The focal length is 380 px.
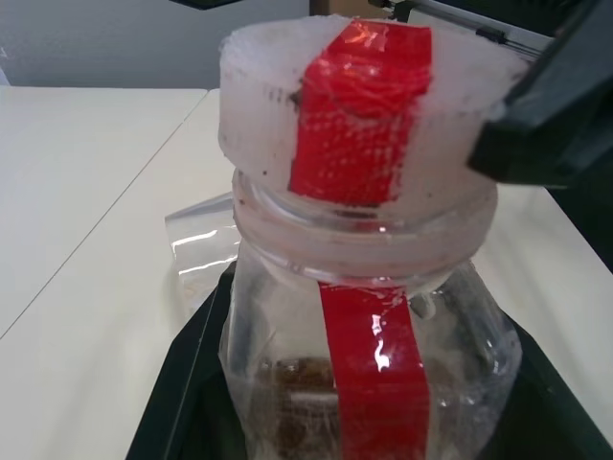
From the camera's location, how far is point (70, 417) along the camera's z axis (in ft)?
0.612

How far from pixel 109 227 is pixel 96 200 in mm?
50

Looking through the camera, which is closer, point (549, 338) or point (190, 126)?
point (549, 338)

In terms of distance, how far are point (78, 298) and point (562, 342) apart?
0.999 feet

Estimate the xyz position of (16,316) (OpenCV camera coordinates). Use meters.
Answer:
(-0.186, 0.054, 0.237)

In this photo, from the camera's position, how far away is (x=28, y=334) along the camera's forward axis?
226mm

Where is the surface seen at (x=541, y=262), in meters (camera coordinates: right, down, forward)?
(0.170, 0.021, 0.265)

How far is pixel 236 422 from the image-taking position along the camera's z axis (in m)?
0.063

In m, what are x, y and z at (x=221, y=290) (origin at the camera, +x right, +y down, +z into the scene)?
(-0.016, 0.011, 0.072)

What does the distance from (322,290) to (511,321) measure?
3.6cm

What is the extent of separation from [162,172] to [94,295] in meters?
0.160

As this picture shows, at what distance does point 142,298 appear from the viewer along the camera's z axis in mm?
245

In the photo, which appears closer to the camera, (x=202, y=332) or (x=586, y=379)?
(x=202, y=332)

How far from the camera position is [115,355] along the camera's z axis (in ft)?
0.701

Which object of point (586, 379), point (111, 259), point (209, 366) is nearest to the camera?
point (209, 366)

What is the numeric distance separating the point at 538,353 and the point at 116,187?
0.369 meters

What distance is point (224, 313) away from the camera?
6.8cm

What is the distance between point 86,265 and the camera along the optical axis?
27.1 centimetres

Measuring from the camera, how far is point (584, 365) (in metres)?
0.203

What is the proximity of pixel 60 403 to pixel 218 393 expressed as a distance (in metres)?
0.185

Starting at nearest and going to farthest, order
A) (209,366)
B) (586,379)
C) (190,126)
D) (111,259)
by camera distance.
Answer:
(209,366), (586,379), (111,259), (190,126)

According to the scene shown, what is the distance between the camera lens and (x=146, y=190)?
13.69 inches

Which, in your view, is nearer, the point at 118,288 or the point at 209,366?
the point at 209,366
